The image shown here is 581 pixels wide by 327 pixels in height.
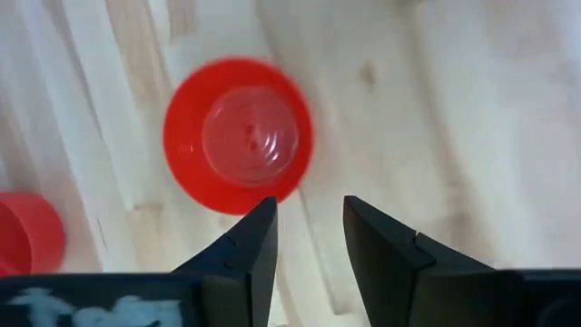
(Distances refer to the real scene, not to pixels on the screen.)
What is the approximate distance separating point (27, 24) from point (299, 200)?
32.4cm

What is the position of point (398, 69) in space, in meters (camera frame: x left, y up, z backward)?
(-0.091, 0.076, -0.244)

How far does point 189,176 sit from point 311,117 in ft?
0.387

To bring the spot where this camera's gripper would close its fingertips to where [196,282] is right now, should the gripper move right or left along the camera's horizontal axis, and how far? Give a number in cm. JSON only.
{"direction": "left", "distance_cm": 2.1}

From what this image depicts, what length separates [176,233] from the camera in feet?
0.943

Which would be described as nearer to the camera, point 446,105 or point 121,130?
point 446,105

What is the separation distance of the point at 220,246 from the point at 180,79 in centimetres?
24.3

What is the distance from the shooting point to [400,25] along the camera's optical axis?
24.1 cm

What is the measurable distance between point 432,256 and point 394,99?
0.204 m

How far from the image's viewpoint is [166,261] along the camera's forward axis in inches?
11.47

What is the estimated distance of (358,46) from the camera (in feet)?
0.813

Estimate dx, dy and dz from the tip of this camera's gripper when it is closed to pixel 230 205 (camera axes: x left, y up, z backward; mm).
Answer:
(61, -20, -147)

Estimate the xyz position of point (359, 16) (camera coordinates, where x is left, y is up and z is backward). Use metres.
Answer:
(-0.059, 0.121, -0.246)

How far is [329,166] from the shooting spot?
0.851ft

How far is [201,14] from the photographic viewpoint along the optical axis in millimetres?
267

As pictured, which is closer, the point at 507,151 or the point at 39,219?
the point at 507,151

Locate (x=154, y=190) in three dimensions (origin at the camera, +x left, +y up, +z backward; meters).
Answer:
(0.131, -0.028, -0.288)

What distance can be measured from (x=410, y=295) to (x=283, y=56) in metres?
0.231

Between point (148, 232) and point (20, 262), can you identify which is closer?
point (148, 232)

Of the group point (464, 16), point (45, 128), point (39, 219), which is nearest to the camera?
point (464, 16)

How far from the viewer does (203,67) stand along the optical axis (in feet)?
0.813

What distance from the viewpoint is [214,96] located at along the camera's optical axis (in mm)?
263

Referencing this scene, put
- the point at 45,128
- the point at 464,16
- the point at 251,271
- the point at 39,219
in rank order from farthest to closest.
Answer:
the point at 45,128 > the point at 39,219 > the point at 464,16 > the point at 251,271

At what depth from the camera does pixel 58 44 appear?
0.960ft

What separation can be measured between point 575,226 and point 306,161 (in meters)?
0.219

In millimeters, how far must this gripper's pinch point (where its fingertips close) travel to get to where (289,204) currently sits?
160

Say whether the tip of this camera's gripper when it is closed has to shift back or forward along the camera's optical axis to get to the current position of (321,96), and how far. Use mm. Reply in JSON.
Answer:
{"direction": "forward", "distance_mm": 147}
